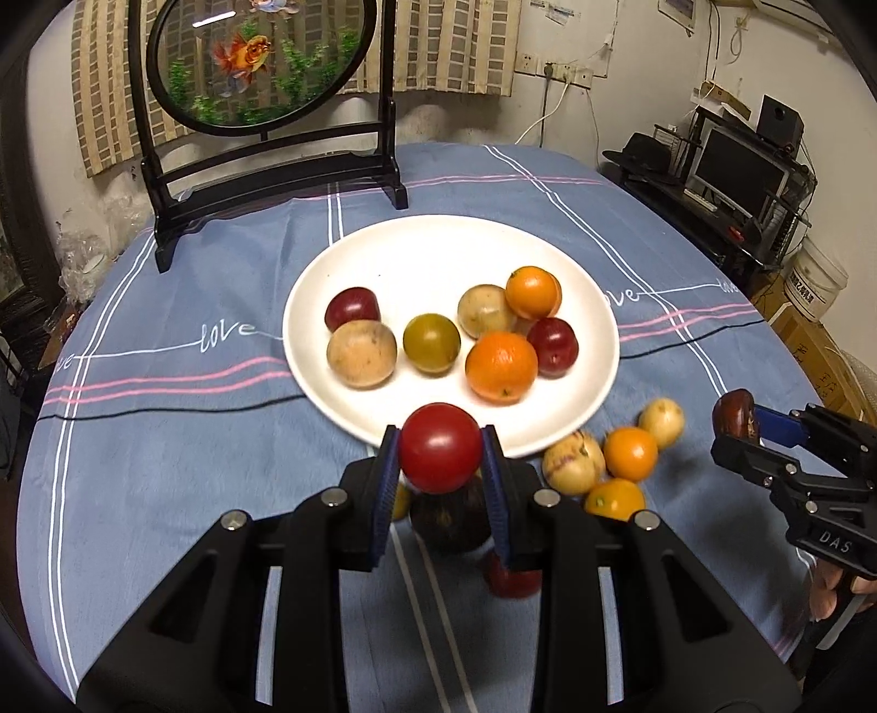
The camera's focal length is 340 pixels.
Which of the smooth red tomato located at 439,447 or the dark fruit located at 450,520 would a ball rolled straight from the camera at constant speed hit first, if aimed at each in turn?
the smooth red tomato
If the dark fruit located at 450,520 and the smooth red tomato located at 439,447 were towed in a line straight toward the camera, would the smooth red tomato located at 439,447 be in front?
yes
